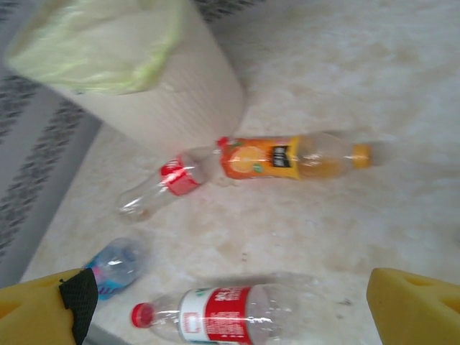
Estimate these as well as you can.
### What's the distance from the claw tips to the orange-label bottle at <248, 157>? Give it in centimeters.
31.3 cm

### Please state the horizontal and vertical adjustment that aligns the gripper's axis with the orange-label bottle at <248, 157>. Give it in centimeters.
Right: 2.6 cm and down: 7.9 cm

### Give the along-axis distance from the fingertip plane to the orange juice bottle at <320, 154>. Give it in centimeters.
26.7 cm

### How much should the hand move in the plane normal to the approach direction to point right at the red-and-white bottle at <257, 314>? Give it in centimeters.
Right: 2.8 cm and down: 18.2 cm

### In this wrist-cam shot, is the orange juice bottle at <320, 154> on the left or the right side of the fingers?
Right

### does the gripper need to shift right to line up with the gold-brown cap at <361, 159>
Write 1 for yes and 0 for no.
1

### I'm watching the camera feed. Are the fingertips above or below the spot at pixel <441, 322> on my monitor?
Above

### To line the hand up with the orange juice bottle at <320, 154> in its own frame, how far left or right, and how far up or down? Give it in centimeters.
Right: 11.5 cm and down: 6.1 cm

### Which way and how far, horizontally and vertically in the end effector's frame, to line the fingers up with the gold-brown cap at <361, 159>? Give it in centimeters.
Right: 15.4 cm and down: 5.4 cm

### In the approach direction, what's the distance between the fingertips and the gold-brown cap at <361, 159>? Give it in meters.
0.234 m

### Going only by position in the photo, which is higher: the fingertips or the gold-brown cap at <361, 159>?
The gold-brown cap at <361, 159>

